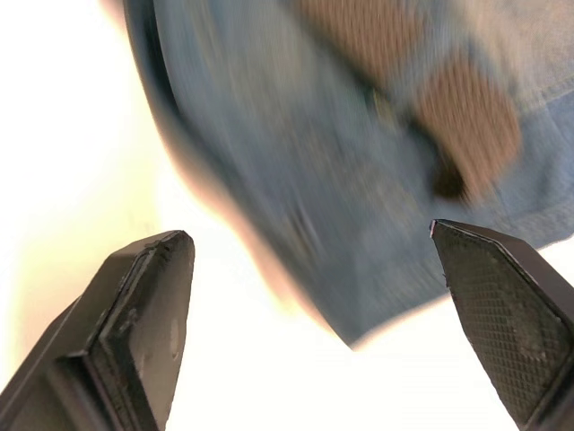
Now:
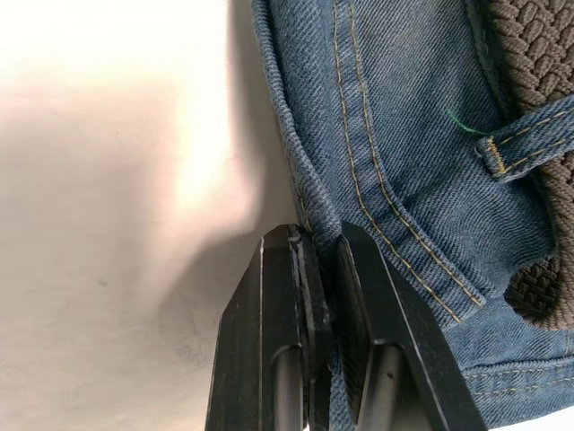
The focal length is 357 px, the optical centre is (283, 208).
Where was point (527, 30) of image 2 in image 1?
out of view
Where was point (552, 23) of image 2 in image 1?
out of view
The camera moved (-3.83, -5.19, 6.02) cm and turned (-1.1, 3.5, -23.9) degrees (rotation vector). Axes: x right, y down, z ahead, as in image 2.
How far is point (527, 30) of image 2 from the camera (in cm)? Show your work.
Same point in image 1: out of view, so can't triangulate
Depth ≈ 9.7 cm
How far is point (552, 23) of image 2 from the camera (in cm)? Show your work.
Same point in image 1: out of view, so can't triangulate
Depth ≈ 9.5 cm
